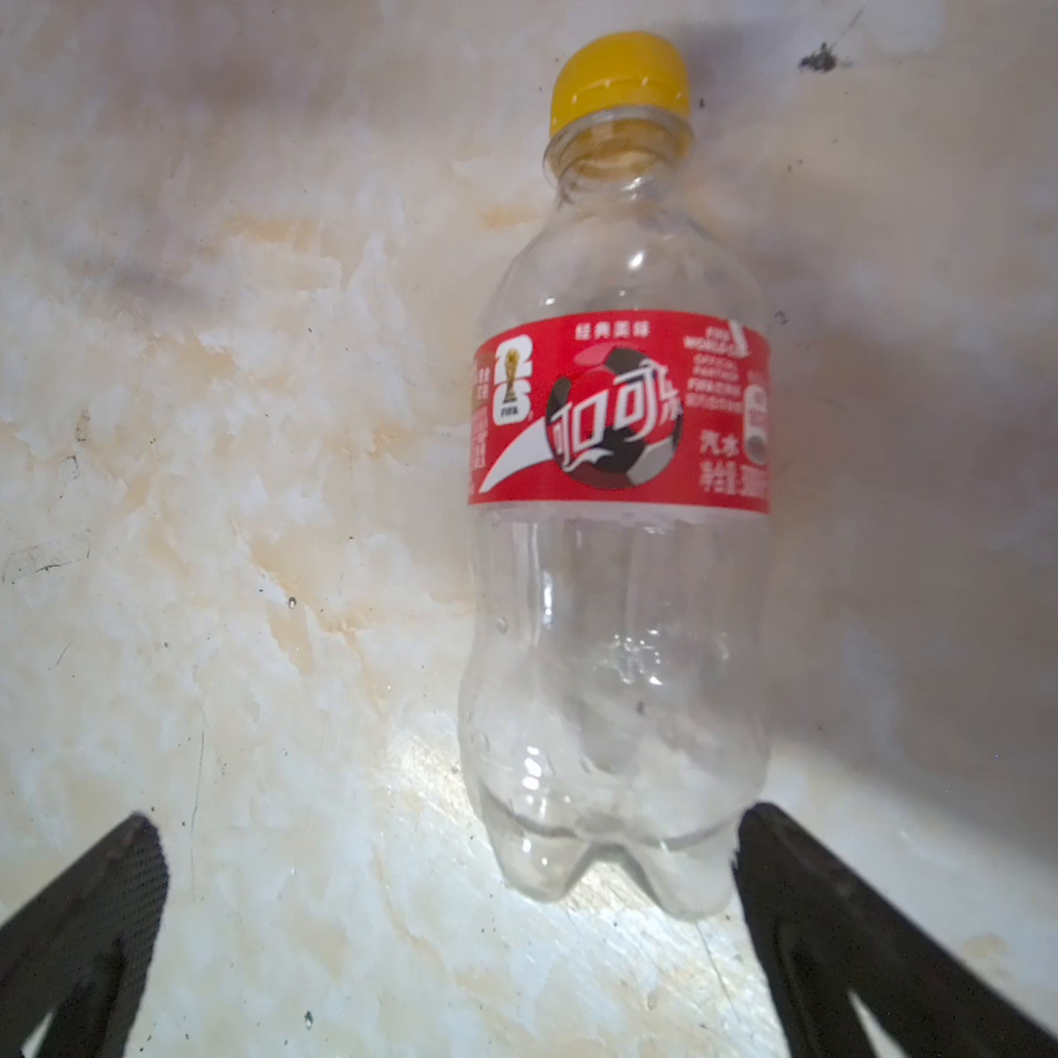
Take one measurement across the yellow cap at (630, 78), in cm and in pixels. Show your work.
Physical span ≈ 2.8 cm
Edges: (554, 88), (687, 72)
Span in pixels = √((687 - 554)² + (88 - 72)²) = 134 px
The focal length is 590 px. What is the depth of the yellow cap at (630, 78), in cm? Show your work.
Depth = focal length · physical span / span in pixels = 590 · 2.8 / 134 = 12.3 cm
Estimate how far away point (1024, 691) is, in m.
0.120
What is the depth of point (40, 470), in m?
0.283
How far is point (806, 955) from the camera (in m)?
0.081
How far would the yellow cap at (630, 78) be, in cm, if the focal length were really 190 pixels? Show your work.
Depth = focal length · physical span / span in pixels = 190 · 2.8 / 134 = 4.0 cm
